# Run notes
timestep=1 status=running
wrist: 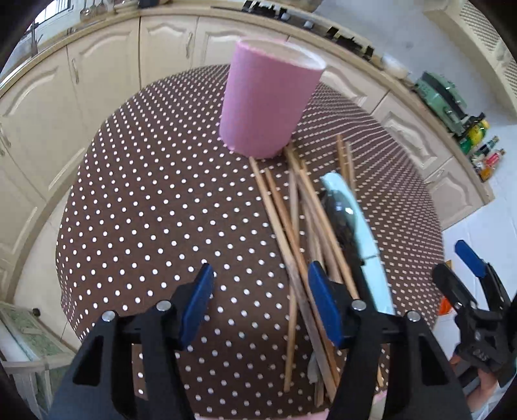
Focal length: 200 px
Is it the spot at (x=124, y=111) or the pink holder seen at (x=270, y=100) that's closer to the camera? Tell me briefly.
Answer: The pink holder seen at (x=270, y=100), by the look of it.
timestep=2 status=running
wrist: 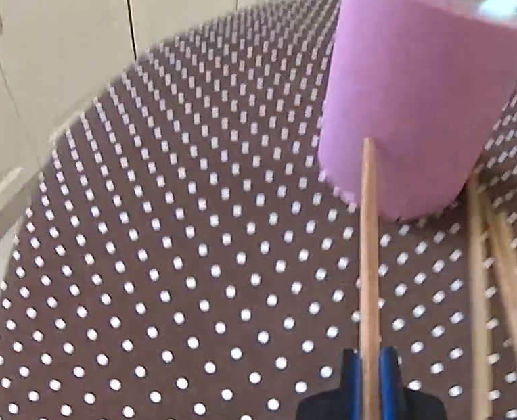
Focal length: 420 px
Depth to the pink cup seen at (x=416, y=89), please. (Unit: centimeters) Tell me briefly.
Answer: It's roughly 12.8 cm from the lens.
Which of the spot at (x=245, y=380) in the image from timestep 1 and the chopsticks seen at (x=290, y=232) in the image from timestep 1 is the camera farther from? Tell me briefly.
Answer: Looks like the chopsticks seen at (x=290, y=232) in the image from timestep 1.
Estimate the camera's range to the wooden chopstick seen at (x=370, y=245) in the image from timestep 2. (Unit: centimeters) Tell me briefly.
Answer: 13.5 cm.
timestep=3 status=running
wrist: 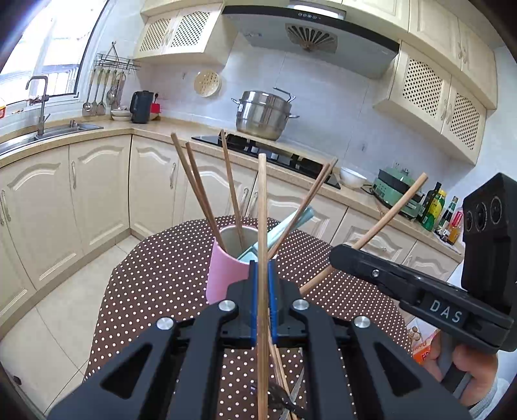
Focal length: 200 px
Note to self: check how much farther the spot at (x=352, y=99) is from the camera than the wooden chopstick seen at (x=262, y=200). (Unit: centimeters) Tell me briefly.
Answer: About 88.8 cm further away.
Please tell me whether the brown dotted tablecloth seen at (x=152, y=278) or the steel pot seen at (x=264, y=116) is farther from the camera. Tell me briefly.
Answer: Farther: the steel pot
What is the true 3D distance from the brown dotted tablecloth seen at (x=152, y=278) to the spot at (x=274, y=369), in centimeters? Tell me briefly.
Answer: It comes to 22.0 cm.
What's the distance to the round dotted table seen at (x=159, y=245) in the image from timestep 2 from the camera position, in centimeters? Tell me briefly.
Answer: Close to 17.6 cm.
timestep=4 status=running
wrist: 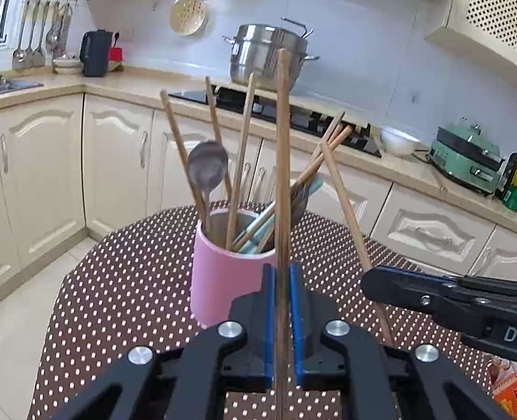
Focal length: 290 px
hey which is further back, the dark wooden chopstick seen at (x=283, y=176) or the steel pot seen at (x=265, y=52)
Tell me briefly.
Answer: My answer is the steel pot.
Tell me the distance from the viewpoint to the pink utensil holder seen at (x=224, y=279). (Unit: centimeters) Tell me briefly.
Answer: Close to 24.6 cm.
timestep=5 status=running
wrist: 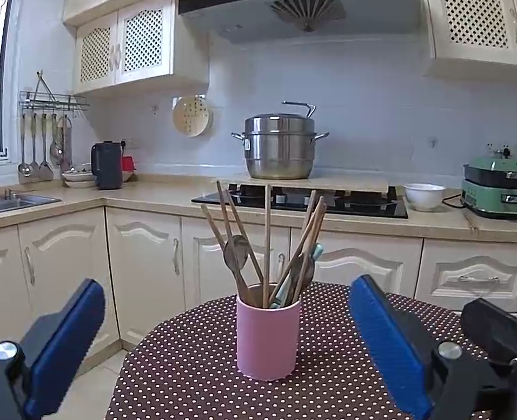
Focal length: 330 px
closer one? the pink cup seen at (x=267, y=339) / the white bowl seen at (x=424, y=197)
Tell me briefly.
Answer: The pink cup, it seems.
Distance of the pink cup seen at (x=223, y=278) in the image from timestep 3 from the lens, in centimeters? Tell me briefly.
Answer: Maybe 22.8 cm.
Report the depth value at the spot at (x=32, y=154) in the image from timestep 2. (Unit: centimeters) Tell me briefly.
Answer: Roughly 107.2 cm.
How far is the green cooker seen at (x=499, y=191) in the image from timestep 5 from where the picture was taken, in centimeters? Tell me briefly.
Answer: It's about 85.4 cm away.
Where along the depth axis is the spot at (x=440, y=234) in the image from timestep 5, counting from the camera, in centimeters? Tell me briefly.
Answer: 83.9 cm or so.
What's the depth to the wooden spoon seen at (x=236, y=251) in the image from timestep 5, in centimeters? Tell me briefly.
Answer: Depth: 41.4 cm.
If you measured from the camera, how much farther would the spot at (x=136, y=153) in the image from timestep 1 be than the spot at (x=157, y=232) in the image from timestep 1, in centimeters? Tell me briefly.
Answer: 2.5 cm farther.
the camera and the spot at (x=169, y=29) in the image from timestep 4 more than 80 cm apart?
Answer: Yes.
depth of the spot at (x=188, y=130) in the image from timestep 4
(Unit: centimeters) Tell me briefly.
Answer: Close to 89.9 cm.
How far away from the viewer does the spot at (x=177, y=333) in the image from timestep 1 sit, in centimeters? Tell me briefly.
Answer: Roughly 6.1 cm from the viewpoint.
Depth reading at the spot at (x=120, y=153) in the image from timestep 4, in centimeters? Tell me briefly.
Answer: 102.5 cm, roughly.
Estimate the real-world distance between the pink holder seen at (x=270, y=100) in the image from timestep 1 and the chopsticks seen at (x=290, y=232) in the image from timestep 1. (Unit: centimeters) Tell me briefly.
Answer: It's about 11.2 cm.
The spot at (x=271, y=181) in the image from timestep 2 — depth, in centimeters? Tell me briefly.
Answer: The camera is 19.7 cm from the spot at (x=271, y=181) in the image from timestep 2.
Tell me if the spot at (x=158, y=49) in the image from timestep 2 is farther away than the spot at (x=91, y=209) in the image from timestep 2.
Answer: Yes.
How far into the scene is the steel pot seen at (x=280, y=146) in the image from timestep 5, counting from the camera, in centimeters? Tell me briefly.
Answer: Estimated at 120.2 cm.
